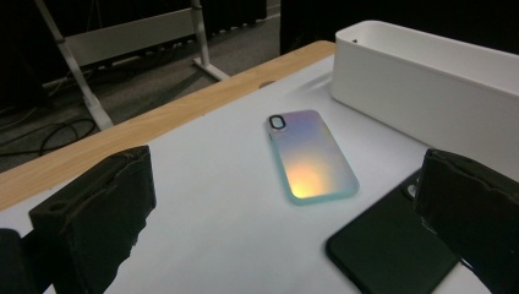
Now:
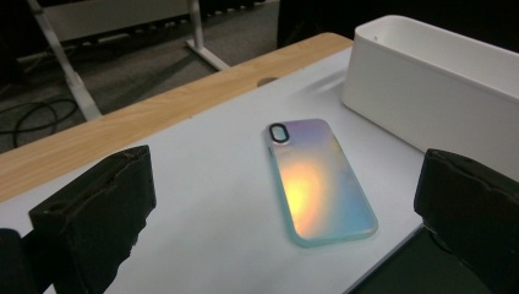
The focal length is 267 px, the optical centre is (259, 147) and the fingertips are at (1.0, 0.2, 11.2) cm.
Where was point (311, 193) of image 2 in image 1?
[304, 165]
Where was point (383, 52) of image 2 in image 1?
[363, 51]
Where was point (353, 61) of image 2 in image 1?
[337, 61]
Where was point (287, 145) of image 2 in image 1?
[284, 130]
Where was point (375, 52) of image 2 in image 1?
[355, 52]
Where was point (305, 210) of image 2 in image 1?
[300, 177]
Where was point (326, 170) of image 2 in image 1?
[317, 148]
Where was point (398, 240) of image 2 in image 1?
[376, 198]
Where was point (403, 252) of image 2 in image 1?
[378, 204]
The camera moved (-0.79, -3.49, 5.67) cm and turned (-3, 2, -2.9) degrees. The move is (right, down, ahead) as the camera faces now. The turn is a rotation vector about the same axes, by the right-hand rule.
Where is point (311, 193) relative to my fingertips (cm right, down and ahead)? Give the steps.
In image 1: (304, 165)
Lens distortion: small
Corrected for the turn = (304, 165) rotated by (3, -2, 2.9) degrees = (294, 153)
Disparity in y = 153 - 193 = -40 px
Pixels from centre = 153 - 147 = 6 px
Depth = (focal length · move down - pixels from centre · move ahead) / disparity = (267 · (-3.49) - 6 · 5.67) / (-40) = (-931.83 - 34.02) / (-40) = -965.85 / (-40) = 24.1 cm
Right of the camera = (x - centre x) · depth / focal length = (311 - 259) · 24.1 / 267 = 4.7 cm
Down from the camera = (y - centre y) · depth / focal length = (193 - 147) · 24.1 / 267 = 4.2 cm
Offset = (right, down, depth) - fingertips = (4.7, 4.2, 24.1) - (1.0, 0.2, 11.2) = (3.7, 4.0, 12.9) cm
If I closed now, would that point be between the fingertips? no
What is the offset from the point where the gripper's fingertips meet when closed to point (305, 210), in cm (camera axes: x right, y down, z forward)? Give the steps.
In image 1: (300, 177)
Lens distortion: small
Corrected for the turn = (300, 177) rotated by (3, -2, 2.9) degrees = (289, 165)
Disparity in y = 165 - 210 = -45 px
Pixels from centre = 165 - 147 = 18 px
Depth = (focal length · move down - pixels from centre · move ahead) / disparity = (267 · (-3.49) - 18 · 5.67) / (-45) = (-931.83 - 102.06) / (-45) = -1033.89 / (-45) = 23.0 cm
Right of the camera = (x - centre x) · depth / focal length = (305 - 259) · 23.0 / 267 = 4.0 cm
Down from the camera = (y - centre y) · depth / focal length = (210 - 147) · 23.0 / 267 = 5.4 cm
Offset = (right, down, depth) - fingertips = (4.0, 5.4, 23.0) - (1.0, 0.2, 11.2) = (3.0, 5.2, 11.8) cm
If I closed now, would that point be between the fingertips? no
